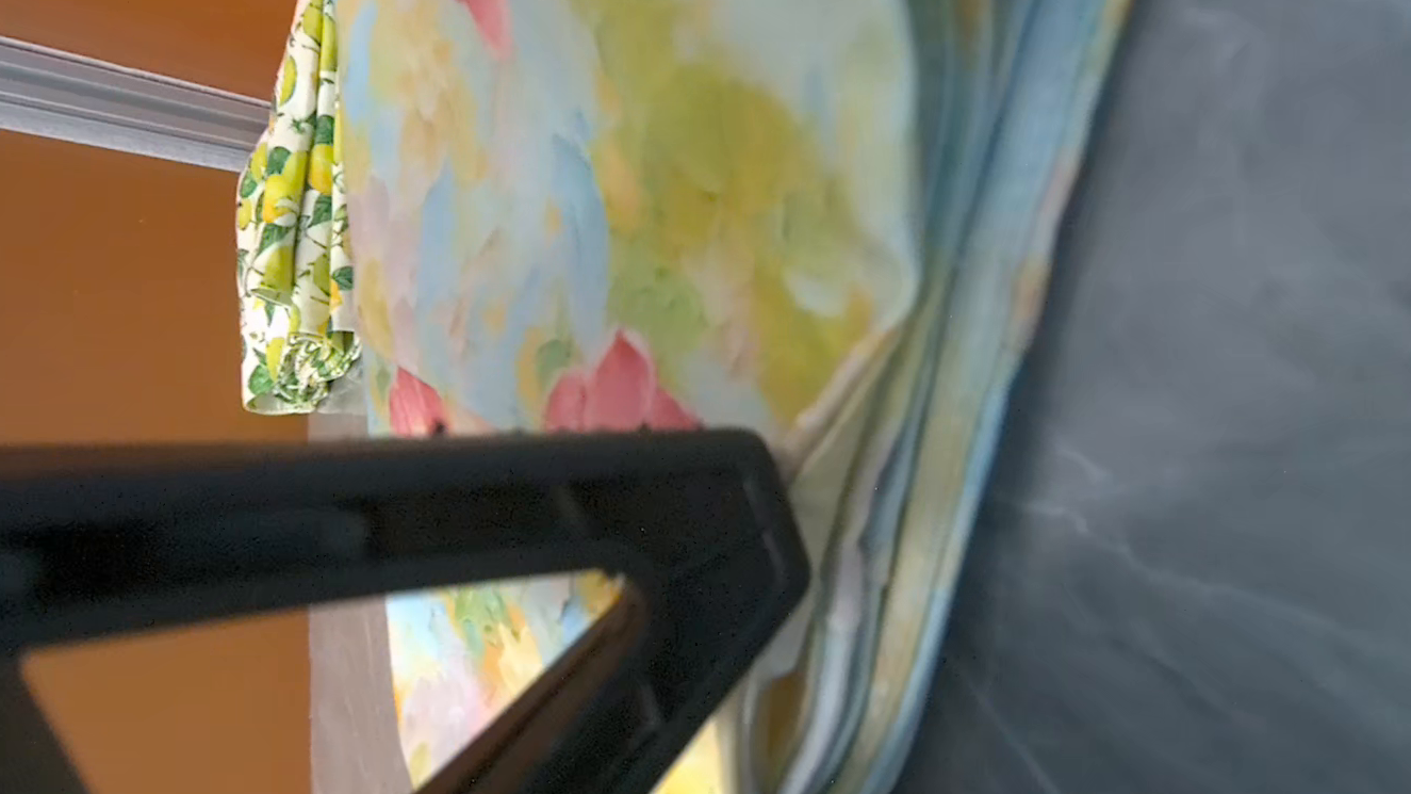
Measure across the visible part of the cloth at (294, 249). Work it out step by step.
Physical size ≈ 20.5 cm
Endpoints: (287, 39), (301, 411)
Size in pixels = √((301 − 287)² + (411 − 39)²) = 372 px
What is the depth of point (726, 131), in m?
0.074
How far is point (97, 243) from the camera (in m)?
0.519
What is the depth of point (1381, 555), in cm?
5.5
